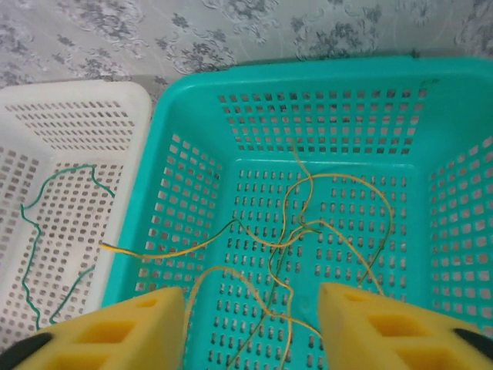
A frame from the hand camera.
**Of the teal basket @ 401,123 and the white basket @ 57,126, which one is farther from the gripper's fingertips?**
the white basket

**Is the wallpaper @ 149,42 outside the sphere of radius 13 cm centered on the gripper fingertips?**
yes

